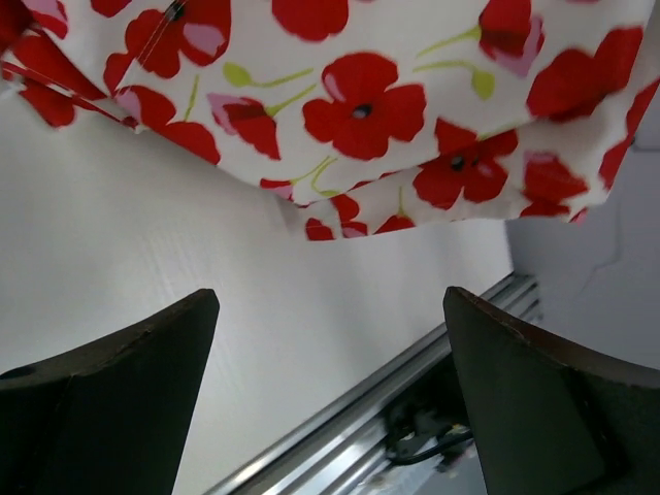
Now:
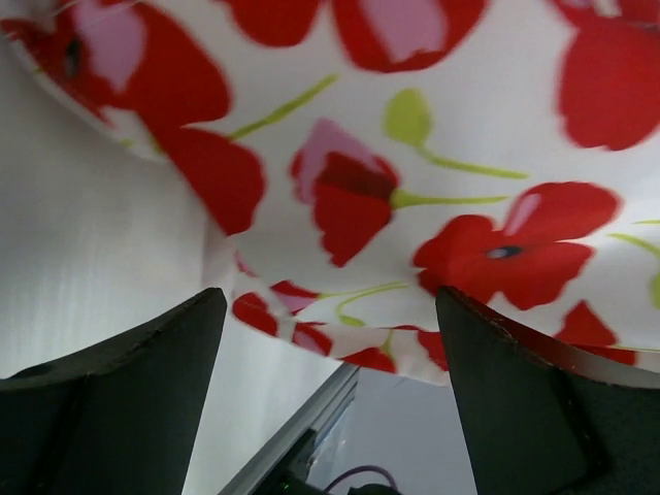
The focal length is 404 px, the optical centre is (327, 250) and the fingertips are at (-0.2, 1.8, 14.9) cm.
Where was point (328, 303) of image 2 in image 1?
[303, 186]
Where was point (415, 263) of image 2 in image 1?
[320, 140]
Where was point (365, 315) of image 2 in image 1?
[332, 185]
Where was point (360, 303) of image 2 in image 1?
[322, 179]
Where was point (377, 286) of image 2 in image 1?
[320, 164]
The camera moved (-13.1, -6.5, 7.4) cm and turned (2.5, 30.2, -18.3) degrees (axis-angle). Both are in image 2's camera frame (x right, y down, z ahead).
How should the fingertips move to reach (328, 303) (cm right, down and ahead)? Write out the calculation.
Match in image 1: (303, 186)
Lens distortion: small
With the camera's turn undone = (303, 186) rotated by (-2.5, -30.2, 18.3) degrees = (89, 151)
Parallax in x = 89 - 328 = -239 px
Pixels from centre = 89 - 327 = -238 px
Depth = (focal length * move right - pixels from centre * move ahead) / parallax = (404 * (-13.1) - (-238) * 7.4) / (-239) = (-5292.4 - (-1761.2)) / (-239) = -3531.2 / (-239) = 14.8 cm
Right of the camera = (x - centre x) * depth / focal length = (328 - 327) * 14.8 / 404 = 0.0 cm
Down from the camera = (y - centre y) * depth / focal length = (303 - 250) * 14.8 / 404 = 1.9 cm
From the fingertips = (right, down, depth) - fingertips = (0.0, 1.9, 14.8) - (-0.2, 1.8, 14.9) = (0.2, 0.1, -0.1) cm
Is that point where the fingertips would close? yes
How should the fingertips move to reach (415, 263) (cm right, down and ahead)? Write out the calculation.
Match in image 1: (320, 140)
Lens distortion: small
With the camera's turn undone = (320, 140) rotated by (-2.5, -30.2, 18.3) degrees = (129, 112)
Parallax in x = 129 - 415 = -286 px
Pixels from centre = 129 - 327 = -198 px
Depth = (focal length * move right - pixels from centre * move ahead) / parallax = (404 * (-13.1) - (-198) * 7.4) / (-286) = (-5292.4 - (-1465.2)) / (-286) = -3827.2 / (-286) = 13.4 cm
Right of the camera = (x - centre x) * depth / focal length = (415 - 327) * 13.4 / 404 = 2.9 cm
Down from the camera = (y - centre y) * depth / focal length = (263 - 250) * 13.4 / 404 = 0.4 cm
From the fingertips = (right, down, depth) - fingertips = (2.9, 0.4, 13.4) - (-0.2, 1.8, 14.9) = (3.1, -1.4, -1.5) cm
Is that point where the fingertips would close? no
